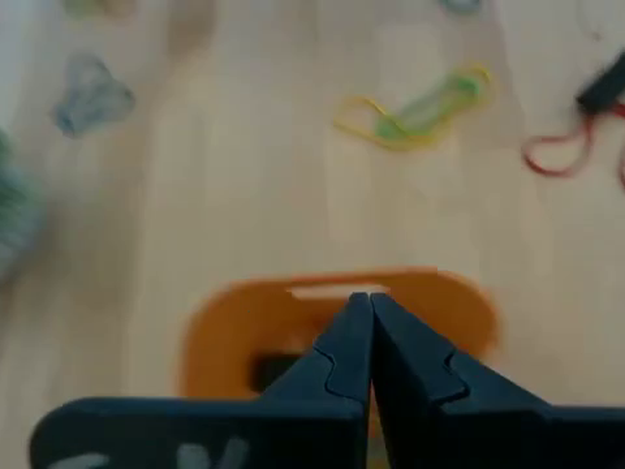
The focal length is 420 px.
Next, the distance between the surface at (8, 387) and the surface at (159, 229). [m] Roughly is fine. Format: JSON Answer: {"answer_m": 0.14}
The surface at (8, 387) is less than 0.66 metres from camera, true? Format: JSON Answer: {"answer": true}
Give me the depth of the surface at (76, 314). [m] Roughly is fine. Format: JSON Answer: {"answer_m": 0.30}
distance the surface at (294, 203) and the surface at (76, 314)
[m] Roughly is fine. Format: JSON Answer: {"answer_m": 0.17}
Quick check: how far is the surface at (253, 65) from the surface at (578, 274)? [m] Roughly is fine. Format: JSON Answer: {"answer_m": 0.29}
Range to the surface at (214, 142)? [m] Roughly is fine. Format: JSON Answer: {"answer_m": 0.33}
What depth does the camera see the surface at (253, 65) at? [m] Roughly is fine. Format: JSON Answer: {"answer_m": 0.35}
